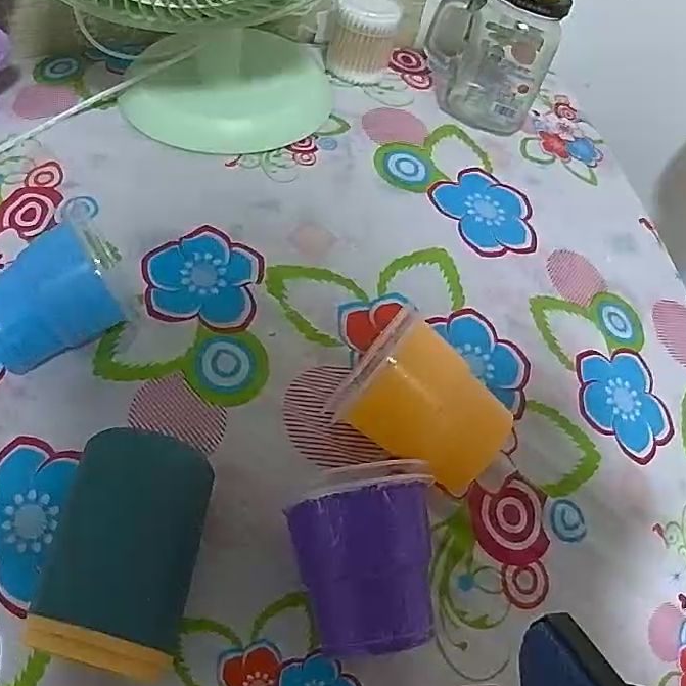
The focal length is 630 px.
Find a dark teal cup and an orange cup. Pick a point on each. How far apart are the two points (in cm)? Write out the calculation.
Dark teal cup: pixel (125, 547), depth ≈ 25.9 cm
Orange cup: pixel (429, 410), depth ≈ 29.3 cm
Gap across the image ≈ 15.1 cm
Depth gap = 29.3 − 25.9 = 3.4 cm
Distance = √(gap across the image² + depth gap²) = √(15.1² + 3.4²) = 15.5 cm
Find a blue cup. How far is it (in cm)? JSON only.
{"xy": [38, 307], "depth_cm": 30.5}
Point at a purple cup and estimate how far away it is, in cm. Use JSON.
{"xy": [363, 567], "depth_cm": 25.5}
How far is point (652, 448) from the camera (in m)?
0.355
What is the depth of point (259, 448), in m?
0.338
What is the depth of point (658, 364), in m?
0.385
